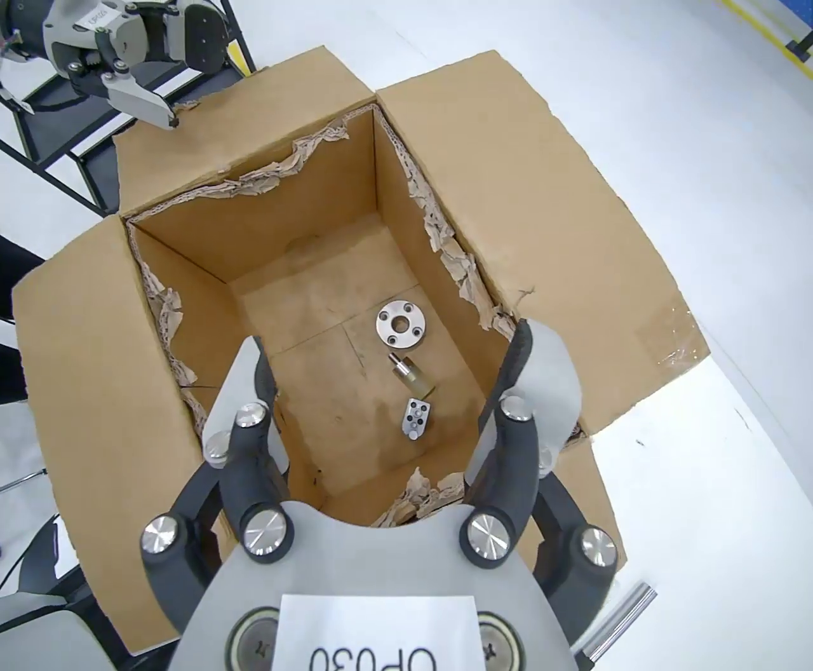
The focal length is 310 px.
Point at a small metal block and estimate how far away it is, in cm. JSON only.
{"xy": [417, 420], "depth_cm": 33.1}
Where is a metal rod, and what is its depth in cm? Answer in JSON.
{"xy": [620, 619], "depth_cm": 30.0}
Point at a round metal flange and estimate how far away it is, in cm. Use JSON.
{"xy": [400, 323], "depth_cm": 36.1}
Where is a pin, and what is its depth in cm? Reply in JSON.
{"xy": [409, 374], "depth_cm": 34.3}
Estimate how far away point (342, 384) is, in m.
0.35
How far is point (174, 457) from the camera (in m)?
0.20
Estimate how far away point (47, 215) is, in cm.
111.3
